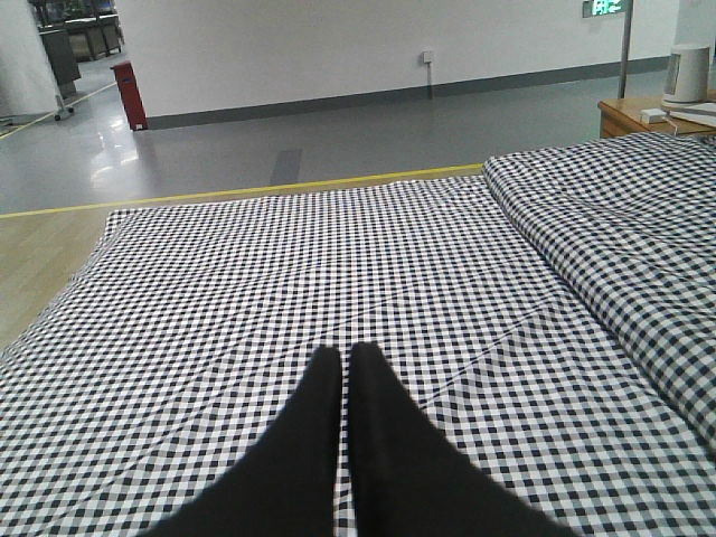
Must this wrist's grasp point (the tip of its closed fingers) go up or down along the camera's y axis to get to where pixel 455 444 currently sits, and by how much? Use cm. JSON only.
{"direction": "down", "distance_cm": 21.0}

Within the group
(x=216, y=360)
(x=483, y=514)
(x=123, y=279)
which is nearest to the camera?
(x=483, y=514)

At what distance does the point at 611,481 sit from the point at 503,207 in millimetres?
743

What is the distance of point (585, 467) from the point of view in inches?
24.46

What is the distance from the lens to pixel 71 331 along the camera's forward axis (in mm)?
1014

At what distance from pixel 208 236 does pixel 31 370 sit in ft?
1.721

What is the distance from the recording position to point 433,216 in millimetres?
1283

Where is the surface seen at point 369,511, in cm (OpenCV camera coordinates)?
(0.3, 3.3, 7.0)

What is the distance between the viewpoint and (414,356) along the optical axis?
2.736ft

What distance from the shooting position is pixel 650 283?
2.632ft

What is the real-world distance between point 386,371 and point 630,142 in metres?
1.425

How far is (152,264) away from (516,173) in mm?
867

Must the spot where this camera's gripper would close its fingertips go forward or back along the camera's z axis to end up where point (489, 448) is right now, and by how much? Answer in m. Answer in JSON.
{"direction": "forward", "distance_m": 0.544}

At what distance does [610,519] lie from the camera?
0.564 metres

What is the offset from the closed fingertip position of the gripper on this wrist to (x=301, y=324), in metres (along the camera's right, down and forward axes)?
(-0.077, 0.105, 0.828)

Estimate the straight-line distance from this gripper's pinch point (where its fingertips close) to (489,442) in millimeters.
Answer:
613

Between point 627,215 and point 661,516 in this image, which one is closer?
point 661,516

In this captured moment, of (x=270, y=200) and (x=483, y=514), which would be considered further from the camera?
(x=270, y=200)

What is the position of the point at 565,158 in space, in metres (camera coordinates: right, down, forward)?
(0.520, -0.210, 1.322)

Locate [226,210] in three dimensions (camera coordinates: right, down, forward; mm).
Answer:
(-325, -97, 1499)

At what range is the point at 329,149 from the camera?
3.696 metres

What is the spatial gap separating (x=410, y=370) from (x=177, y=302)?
50.5 cm

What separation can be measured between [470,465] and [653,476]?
25.62 inches

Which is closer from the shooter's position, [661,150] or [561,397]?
[561,397]

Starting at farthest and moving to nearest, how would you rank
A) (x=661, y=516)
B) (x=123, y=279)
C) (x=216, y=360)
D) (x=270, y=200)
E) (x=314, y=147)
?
(x=314, y=147) → (x=270, y=200) → (x=123, y=279) → (x=216, y=360) → (x=661, y=516)

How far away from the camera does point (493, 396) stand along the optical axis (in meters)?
0.737

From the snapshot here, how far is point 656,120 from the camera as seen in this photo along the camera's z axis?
5.558ft
